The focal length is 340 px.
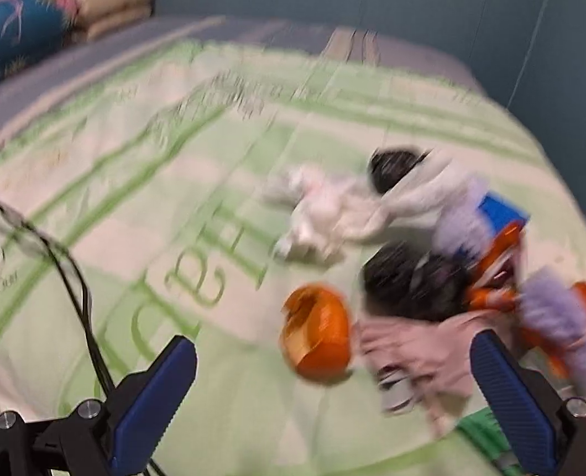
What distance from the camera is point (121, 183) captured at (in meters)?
0.354

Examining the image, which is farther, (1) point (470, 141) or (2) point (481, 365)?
(1) point (470, 141)

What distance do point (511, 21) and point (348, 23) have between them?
0.829 meters

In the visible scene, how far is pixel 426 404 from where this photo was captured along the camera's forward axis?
0.189 m

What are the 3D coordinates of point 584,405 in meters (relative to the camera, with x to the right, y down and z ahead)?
(0.070, 0.042, 0.052)

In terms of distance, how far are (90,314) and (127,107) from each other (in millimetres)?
418

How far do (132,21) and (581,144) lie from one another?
2.086 m

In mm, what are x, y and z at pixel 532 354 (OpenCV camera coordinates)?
(169, 84, 188)

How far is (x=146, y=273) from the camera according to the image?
26.0 centimetres

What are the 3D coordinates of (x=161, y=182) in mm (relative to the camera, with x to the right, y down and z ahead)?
(-151, -63, 363)

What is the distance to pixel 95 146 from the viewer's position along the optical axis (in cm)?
41.4

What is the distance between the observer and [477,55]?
1.327 meters

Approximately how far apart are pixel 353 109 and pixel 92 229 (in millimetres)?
436

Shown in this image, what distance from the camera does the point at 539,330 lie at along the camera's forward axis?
0.179m

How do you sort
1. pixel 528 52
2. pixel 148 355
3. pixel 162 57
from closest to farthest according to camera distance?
1. pixel 148 355
2. pixel 162 57
3. pixel 528 52

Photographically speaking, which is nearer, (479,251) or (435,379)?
(435,379)

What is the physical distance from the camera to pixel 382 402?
0.195m

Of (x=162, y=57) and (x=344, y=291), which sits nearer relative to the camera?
(x=344, y=291)

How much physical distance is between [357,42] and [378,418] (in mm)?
1326

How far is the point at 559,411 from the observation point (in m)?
0.055

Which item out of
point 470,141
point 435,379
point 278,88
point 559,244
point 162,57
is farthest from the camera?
point 162,57

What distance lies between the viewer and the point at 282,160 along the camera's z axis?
41.1 centimetres

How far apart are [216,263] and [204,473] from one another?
16.6 centimetres
